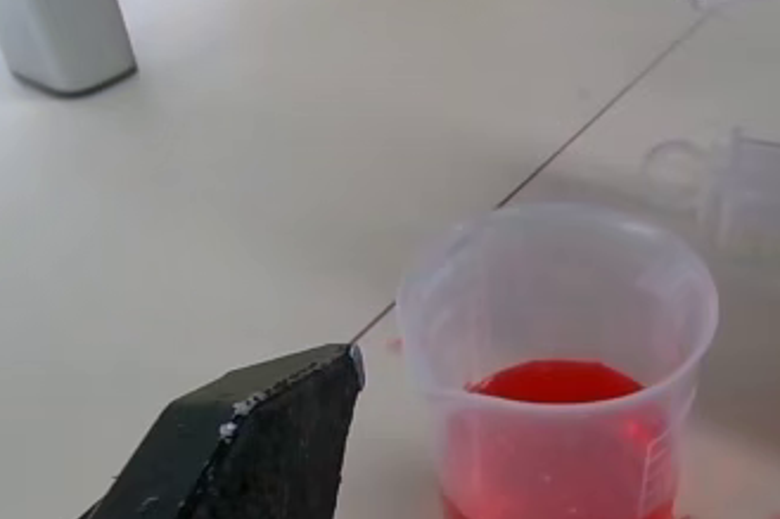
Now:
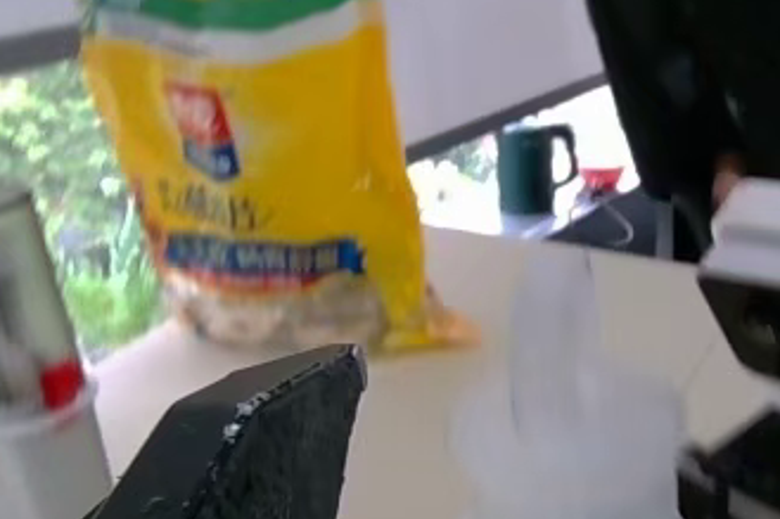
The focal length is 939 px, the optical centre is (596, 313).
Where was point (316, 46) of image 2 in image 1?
out of view
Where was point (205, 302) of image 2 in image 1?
out of view
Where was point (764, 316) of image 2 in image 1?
moved
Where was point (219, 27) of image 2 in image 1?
out of view
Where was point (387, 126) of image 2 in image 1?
out of view
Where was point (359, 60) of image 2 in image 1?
out of view
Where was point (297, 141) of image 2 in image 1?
out of view
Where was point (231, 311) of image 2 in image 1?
out of view
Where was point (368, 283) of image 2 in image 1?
out of view
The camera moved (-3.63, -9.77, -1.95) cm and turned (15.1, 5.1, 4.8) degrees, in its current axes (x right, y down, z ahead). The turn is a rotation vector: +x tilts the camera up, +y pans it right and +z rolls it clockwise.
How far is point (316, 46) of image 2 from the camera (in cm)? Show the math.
In image 1: out of view, so can't triangulate
Depth by eye ≈ 54.3 cm
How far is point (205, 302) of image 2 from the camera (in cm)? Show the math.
In image 1: out of view, so can't triangulate
Depth by eye ≈ 61.5 cm
